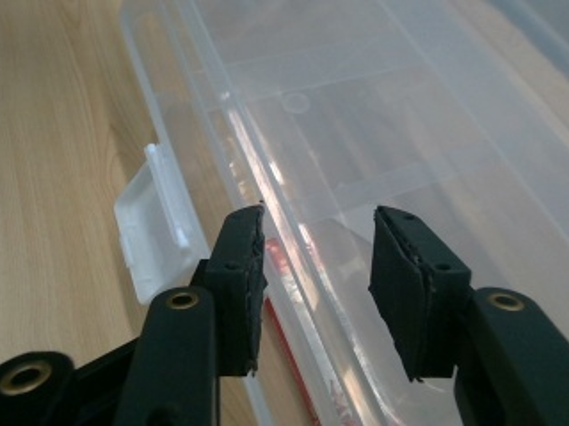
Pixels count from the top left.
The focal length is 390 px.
the point at (548,185) range from camera	0.35m
closer to camera (the point at (468,224) vs the point at (82,313))	The point at (82,313)
nearer to lens (the point at (125,284) / the point at (432,102))	The point at (125,284)
the point at (59,87) z distance from camera	0.33m
